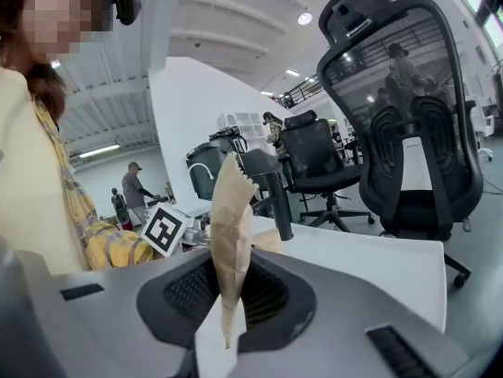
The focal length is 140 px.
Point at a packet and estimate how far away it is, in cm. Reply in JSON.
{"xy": [232, 218], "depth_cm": 7.5}
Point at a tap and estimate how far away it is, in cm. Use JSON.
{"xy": [275, 194], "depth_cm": 33.2}
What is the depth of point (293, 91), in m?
4.99
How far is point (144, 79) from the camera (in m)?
1.82
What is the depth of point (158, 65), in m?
1.45
